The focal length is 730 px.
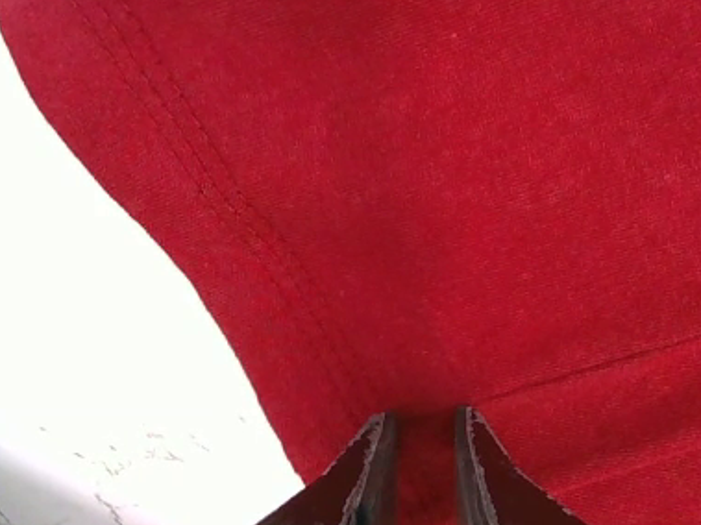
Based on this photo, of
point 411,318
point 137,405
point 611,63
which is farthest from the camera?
point 137,405

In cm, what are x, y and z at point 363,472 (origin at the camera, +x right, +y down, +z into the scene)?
(0.2, 3.1, 10.6)

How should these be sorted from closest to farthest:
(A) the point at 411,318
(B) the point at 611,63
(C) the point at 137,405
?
(B) the point at 611,63, (A) the point at 411,318, (C) the point at 137,405

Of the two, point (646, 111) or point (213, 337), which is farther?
point (213, 337)

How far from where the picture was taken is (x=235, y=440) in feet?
0.543

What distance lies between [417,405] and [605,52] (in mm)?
76

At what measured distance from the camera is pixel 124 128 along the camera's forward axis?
143mm

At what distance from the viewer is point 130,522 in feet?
0.593

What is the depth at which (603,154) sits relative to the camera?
0.415 ft

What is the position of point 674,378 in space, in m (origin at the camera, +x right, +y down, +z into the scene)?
(0.063, 0.022, 0.134)

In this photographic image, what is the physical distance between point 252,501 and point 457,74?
0.106 m

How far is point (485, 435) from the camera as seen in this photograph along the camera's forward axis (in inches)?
4.95

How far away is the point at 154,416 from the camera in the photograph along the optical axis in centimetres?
16.9

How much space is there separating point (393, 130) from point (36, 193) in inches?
3.08

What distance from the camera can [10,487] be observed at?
0.614ft

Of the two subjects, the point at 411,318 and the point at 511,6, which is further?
the point at 411,318

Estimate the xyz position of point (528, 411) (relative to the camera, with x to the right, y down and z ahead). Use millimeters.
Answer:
(36, 30, 142)

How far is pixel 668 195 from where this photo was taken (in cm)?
12.6

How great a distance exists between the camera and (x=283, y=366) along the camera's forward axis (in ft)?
0.502

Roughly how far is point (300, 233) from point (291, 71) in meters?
0.030

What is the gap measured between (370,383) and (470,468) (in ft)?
0.144

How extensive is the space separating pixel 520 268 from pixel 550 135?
0.025 meters

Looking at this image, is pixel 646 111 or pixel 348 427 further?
pixel 348 427
